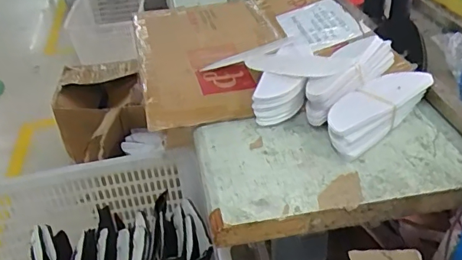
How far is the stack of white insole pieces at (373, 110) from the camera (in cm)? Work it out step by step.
Edges: (335, 149), (426, 72)
Actual size ≈ 19.3 cm
Size in the image = sqrt((426 - 335)^2 + (149 - 72)^2) = 119 px
Focal length ≈ 460 px
Depth = focal length * actual size / size in the image = 460 * 19.3 / 119 = 74.6 cm
